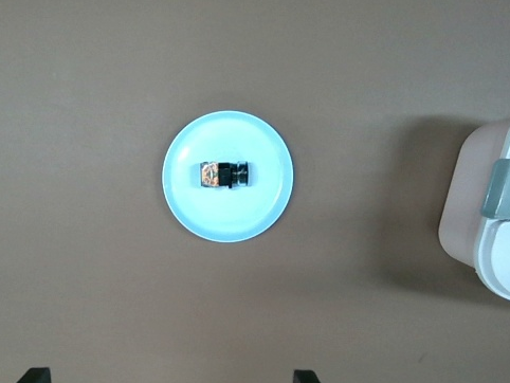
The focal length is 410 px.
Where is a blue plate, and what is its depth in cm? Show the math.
Location: (221, 214)
Edge pixels: (162, 176), (292, 176)
Apparent span = 292 − 162 = 130 px
Real span ≈ 18.6 cm
Distance from the camera = focal length × real span / apparent span = 410 × 18.6 / 130 = 58.7 cm
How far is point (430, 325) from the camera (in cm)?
62.3
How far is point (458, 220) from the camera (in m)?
0.537
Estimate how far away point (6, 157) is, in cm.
61.4
